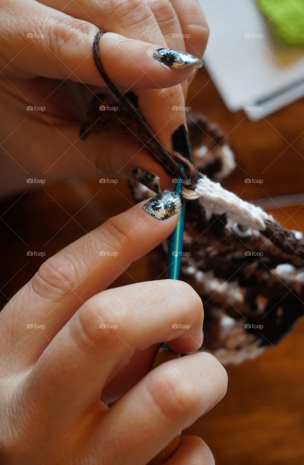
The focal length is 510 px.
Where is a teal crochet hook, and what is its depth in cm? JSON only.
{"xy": [179, 230], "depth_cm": 18.1}
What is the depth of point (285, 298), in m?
0.19
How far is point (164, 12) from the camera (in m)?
0.18
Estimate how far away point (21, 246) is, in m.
0.21
